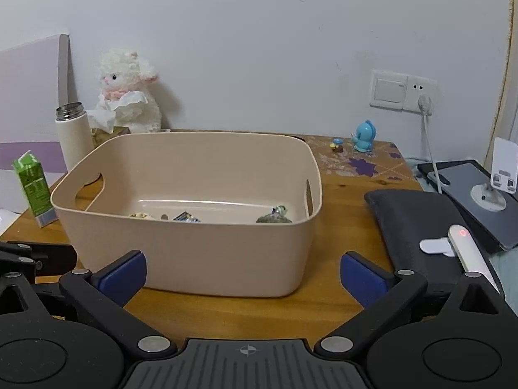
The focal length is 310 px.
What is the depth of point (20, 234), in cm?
41.3
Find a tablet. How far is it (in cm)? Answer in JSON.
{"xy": [497, 226], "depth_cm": 47.7}
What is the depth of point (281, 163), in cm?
44.5
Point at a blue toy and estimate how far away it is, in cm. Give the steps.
Position in the image: (366, 137)
Endpoints: (359, 152), (367, 120)
Apparent size = sqrt((367 - 359)**2 + (152 - 120)**2) = 33 px
Actual size ~ 7.4 cm
Depth = focal length * actual size / apparent size = 310 * 7.4 / 33 = 69.5 cm
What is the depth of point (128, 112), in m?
0.63
